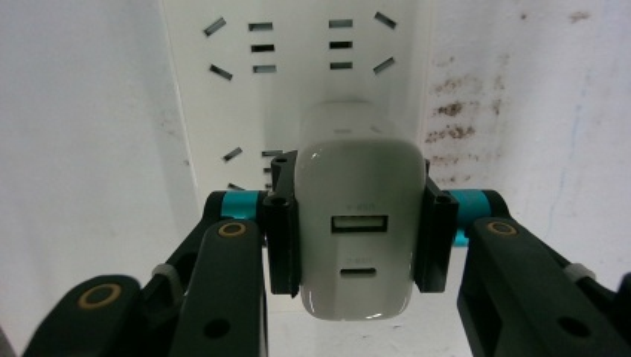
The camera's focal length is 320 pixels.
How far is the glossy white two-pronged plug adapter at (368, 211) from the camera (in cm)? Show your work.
Actual size ~ 3.2 cm
Edges: (299, 211), (420, 211)
Apparent size = 420 - 299 = 121 px
Distance = focal length * actual size / apparent size = 320 * 3.2 / 121 = 8.5 cm
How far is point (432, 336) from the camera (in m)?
0.194
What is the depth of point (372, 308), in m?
0.094
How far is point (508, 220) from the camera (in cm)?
7.7
